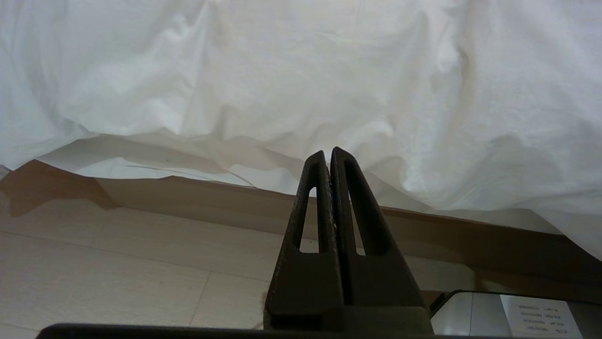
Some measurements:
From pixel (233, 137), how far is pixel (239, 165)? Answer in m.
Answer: 0.123
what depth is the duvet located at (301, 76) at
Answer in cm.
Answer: 33.3
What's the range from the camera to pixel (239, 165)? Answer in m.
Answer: 0.506
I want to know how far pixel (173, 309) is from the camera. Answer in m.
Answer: 0.697
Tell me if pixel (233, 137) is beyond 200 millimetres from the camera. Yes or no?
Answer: yes
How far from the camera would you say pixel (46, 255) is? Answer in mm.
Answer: 775
